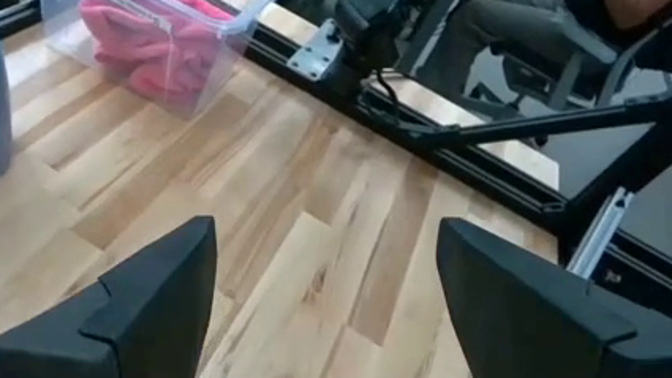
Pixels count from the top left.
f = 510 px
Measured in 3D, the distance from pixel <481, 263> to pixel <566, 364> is 23 mm.
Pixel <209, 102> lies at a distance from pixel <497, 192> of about 415 mm.
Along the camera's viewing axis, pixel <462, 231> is 99 mm out.
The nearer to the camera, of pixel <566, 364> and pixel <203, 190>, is pixel <566, 364>.
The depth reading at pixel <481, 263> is 90 mm.
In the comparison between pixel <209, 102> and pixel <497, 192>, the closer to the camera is pixel <209, 102>.
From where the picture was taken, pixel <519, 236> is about 715 mm away.
